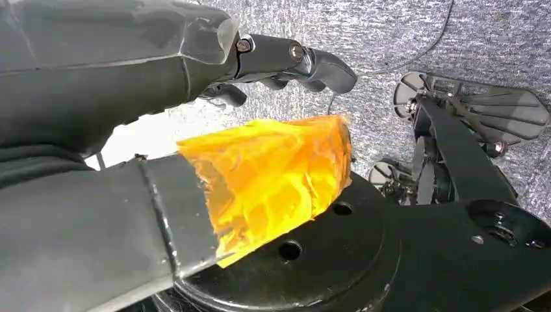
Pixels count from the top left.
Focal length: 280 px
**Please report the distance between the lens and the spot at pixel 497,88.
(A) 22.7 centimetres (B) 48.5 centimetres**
B

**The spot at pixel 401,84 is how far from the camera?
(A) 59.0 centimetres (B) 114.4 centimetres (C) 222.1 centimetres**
A

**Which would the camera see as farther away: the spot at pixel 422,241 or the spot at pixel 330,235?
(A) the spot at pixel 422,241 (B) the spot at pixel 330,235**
A

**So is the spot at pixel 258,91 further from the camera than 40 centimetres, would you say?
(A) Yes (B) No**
A

